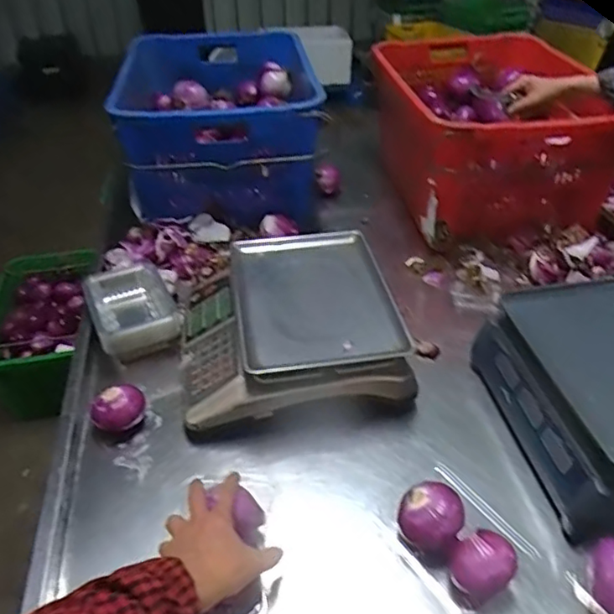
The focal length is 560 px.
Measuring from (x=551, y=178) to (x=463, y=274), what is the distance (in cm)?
25.7

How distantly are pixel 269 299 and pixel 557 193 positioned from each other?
0.637 meters

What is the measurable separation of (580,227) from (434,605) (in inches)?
32.74

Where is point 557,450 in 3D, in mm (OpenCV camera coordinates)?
(317, 181, 714)

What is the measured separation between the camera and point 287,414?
821mm

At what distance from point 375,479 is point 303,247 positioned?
1.402 ft

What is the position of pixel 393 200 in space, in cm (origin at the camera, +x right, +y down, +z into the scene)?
(21.3, -26.2, 138.4)

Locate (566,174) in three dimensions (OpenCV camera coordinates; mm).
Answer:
(505, -257, 1098)

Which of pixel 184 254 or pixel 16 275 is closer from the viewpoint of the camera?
pixel 184 254

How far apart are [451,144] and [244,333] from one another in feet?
1.759

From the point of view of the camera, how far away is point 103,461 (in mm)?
801

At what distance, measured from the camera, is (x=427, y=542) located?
0.661 meters

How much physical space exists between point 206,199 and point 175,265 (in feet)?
0.518

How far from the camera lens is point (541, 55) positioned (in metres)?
1.541

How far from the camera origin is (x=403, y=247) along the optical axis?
1.284m

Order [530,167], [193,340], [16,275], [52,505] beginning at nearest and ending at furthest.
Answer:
1. [52,505]
2. [193,340]
3. [530,167]
4. [16,275]

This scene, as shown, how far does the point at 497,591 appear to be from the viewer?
0.611 metres

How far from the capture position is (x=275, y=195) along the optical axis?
4.036 feet

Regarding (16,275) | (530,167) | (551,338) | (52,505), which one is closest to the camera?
(52,505)

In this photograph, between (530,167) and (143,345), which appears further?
(530,167)

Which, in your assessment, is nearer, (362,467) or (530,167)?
(362,467)

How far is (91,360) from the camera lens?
89.8 centimetres

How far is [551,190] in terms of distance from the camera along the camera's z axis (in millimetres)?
1126
